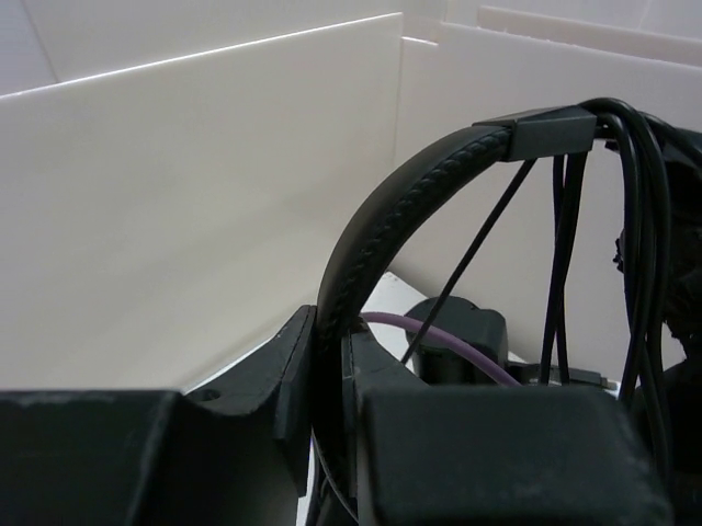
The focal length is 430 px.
Depth estimate for the surface at x=402, y=445, please.
[1] 2 cm
[2] 3 cm
2
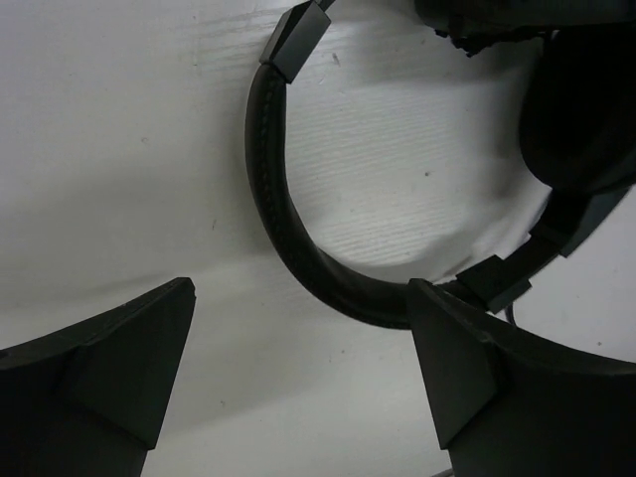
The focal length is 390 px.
Depth estimate for the surface at x=349, y=298, please.
[1] 18 cm
[2] 29 cm
1
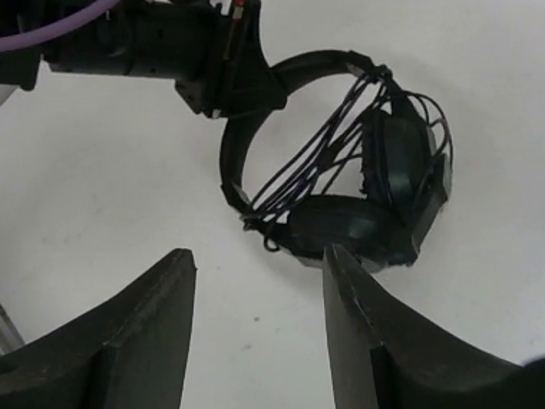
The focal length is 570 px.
Depth estimate for the surface at x=258, y=254, please.
[1] 38 cm
[2] 57 cm
[3] 17 cm
[4] 26 cm
2
